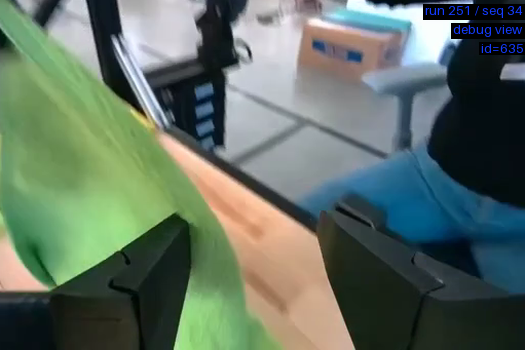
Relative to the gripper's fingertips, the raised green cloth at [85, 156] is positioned 5.9cm left, 2.1cm up and 0.9cm forward.
